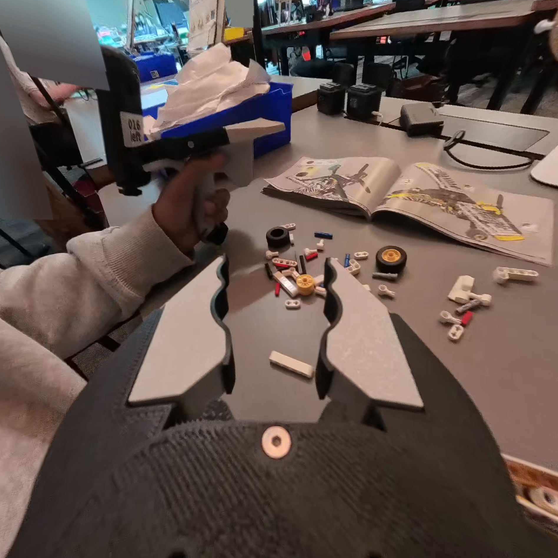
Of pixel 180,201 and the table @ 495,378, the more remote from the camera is pixel 180,201.
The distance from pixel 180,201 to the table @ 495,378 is 32 centimeters.
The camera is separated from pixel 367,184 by 34 centimeters.
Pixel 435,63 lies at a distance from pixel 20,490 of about 223 centimeters.
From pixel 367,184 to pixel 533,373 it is 27 centimeters.
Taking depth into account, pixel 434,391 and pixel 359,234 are 26 centimeters apart.
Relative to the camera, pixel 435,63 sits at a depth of 144 centimeters.
